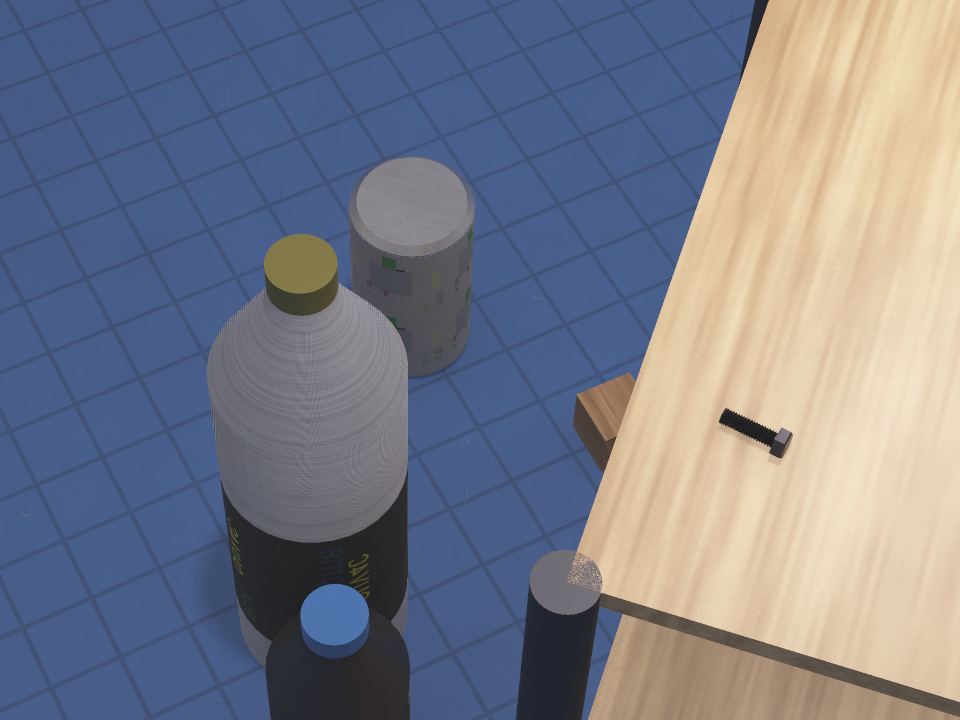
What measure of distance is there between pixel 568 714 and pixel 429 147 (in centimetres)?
74.0

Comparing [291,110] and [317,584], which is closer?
[317,584]

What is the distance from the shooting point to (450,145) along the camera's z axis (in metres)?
1.346

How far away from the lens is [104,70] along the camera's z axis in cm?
137.1

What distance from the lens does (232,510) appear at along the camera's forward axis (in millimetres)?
1033

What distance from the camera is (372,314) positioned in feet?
3.166

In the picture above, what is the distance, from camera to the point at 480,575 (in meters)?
1.187

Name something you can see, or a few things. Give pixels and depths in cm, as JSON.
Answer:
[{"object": "can", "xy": [415, 255], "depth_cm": 115.4}]

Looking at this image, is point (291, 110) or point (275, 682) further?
point (291, 110)

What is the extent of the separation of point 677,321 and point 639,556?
7.8cm

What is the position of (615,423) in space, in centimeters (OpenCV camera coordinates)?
(7.3, 3.4, 120.2)

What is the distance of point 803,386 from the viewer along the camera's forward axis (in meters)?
0.631

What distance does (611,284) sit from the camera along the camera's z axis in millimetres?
1293

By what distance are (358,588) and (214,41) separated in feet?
1.492

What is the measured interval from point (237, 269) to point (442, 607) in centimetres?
24.7

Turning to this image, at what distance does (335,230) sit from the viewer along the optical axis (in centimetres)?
130.9

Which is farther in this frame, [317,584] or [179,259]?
[179,259]

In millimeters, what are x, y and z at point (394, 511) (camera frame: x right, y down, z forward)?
(-40, 70, 1039)
